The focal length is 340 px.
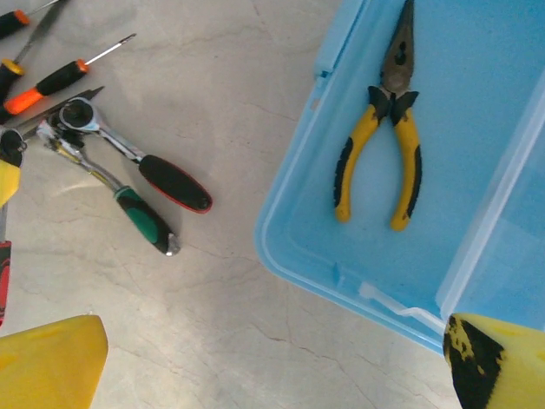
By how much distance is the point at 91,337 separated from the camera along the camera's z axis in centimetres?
8.7

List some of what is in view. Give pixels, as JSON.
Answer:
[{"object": "light blue case", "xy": [290, 247]}, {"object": "clear lid", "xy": [515, 203]}]

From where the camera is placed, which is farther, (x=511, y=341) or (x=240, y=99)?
(x=240, y=99)

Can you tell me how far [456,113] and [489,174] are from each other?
48 millimetres

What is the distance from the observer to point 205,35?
0.272m

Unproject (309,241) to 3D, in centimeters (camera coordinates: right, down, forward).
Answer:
(2.7, 2.7, 25.1)

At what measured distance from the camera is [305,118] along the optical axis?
18.8 cm

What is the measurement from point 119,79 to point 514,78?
0.299 meters

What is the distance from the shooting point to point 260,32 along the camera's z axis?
265 millimetres

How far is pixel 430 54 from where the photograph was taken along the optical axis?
242 mm

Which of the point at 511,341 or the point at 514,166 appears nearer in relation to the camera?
the point at 511,341

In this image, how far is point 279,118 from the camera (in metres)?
0.261

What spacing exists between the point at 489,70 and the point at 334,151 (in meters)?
0.119

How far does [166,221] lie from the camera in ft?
0.892

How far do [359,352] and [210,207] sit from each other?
5.95 inches

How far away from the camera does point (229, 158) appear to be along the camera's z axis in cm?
26.6

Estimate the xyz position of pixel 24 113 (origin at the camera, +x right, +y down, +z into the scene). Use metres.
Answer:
(-0.217, -0.080, 0.293)

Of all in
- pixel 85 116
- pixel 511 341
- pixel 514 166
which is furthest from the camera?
pixel 85 116
